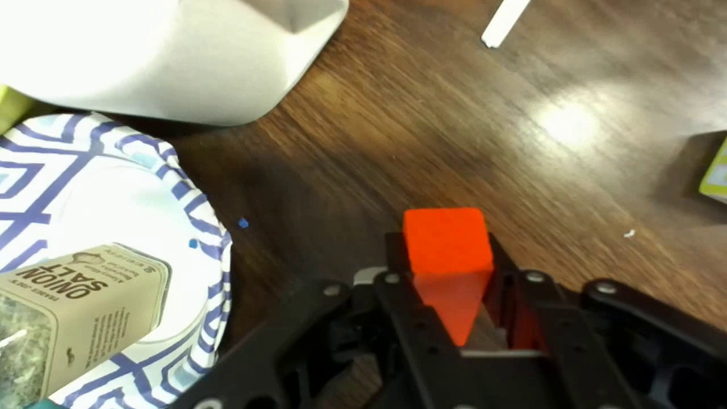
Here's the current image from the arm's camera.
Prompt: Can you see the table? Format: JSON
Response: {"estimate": true}

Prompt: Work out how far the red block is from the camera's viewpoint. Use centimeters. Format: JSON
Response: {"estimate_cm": 15.0}

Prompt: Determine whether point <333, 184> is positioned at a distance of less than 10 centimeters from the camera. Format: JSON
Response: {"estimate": false}

